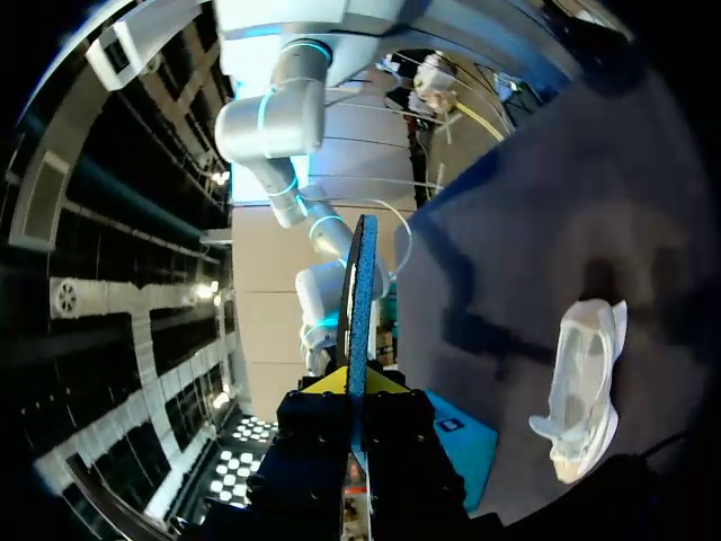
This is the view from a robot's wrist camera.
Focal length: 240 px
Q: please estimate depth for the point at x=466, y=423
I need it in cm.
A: 45.3
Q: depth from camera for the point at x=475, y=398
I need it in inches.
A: 19.0
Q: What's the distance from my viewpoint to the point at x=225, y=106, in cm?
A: 27.1
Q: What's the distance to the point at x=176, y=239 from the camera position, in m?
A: 5.535
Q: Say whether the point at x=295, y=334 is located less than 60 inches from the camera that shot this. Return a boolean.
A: False
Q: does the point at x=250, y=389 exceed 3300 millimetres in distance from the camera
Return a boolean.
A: False
